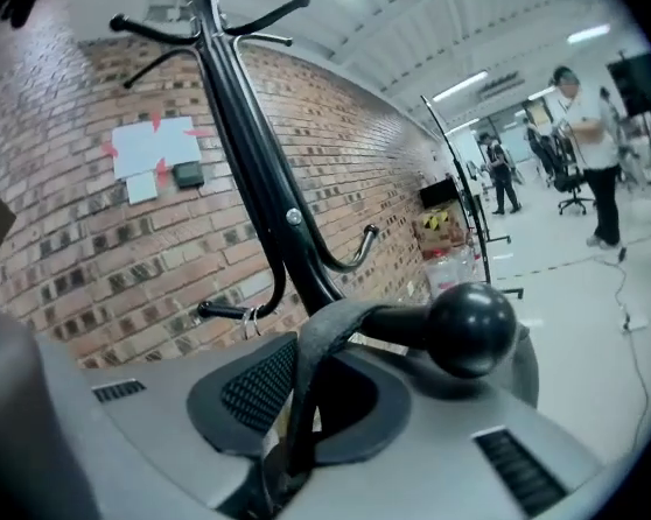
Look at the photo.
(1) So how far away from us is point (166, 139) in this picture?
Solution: 37.6 centimetres
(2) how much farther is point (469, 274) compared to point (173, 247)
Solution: 115.1 centimetres
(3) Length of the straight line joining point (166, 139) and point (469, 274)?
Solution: 239.1 centimetres
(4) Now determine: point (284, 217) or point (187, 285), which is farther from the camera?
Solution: Point (187, 285)
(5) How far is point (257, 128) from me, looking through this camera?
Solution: 13.8 centimetres
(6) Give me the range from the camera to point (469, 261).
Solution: 154.2 centimetres
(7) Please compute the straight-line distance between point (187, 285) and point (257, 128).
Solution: 47.8 centimetres
